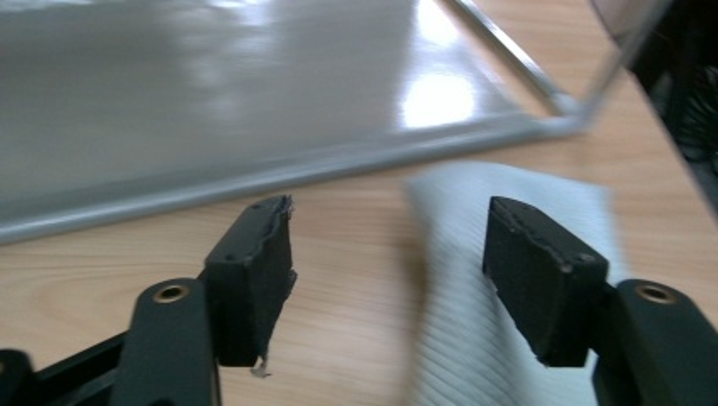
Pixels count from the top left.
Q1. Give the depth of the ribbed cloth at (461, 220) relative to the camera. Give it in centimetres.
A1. 13.1 cm.

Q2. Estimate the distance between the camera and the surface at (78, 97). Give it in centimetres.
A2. 23.3 cm.

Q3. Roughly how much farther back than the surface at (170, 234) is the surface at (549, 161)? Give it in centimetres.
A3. 3.5 cm.

